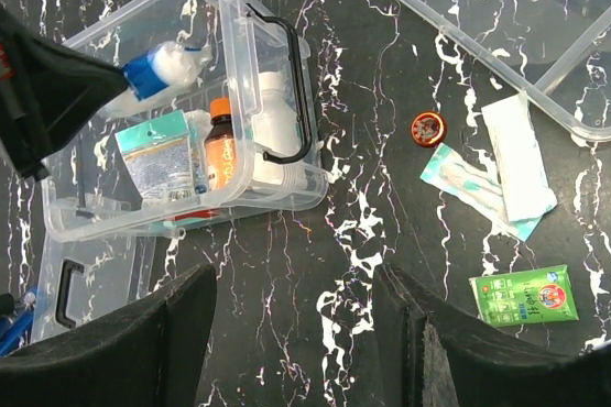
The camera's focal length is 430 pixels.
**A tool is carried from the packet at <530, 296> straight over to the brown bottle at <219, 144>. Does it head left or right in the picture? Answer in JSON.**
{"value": "left"}

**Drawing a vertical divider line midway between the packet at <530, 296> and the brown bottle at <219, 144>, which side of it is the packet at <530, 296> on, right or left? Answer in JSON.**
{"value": "right"}

